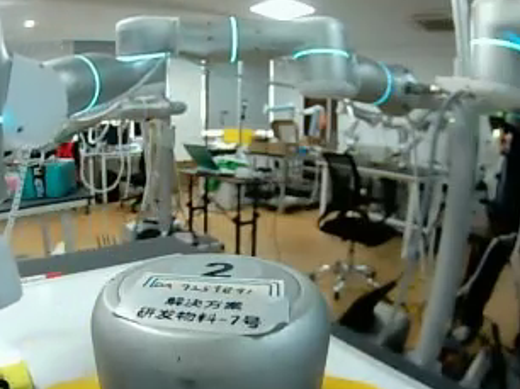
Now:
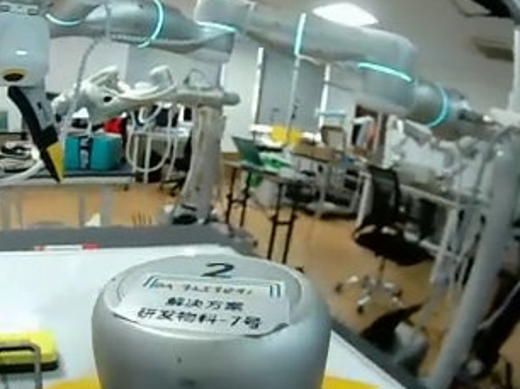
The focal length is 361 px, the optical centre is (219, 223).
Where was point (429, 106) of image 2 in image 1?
[373, 84]
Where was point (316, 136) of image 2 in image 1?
[269, 132]
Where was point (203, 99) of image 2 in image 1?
[149, 112]
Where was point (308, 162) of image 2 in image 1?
[263, 159]
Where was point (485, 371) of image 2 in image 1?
[472, 335]
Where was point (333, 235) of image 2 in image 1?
[298, 227]
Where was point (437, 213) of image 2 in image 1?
[399, 189]
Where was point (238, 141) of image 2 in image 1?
[191, 149]
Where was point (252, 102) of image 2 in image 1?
[200, 109]
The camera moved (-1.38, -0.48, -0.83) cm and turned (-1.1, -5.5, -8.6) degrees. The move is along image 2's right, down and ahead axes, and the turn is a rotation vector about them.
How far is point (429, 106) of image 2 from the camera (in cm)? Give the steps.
Match in image 1: (373, 84)
Lens distortion: too large to triangulate
Estimated depth ~ 73.7 cm
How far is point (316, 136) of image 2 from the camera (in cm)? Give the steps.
Match in image 1: (269, 132)
Lens distortion: small
Without the rotation = (269, 132) rotated by (1.1, 5.5, 8.6) degrees = (319, 134)
Parallax in x = 319 - 316 = 3 px, too small to triangulate
Estimated depth ~ 468.3 cm
